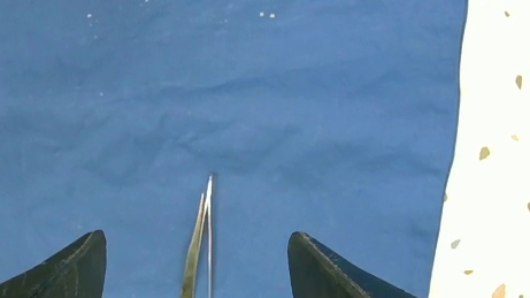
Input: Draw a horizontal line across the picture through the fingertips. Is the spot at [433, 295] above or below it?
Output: below
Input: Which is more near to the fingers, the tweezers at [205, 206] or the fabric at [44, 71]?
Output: the tweezers
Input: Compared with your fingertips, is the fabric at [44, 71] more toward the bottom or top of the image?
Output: top
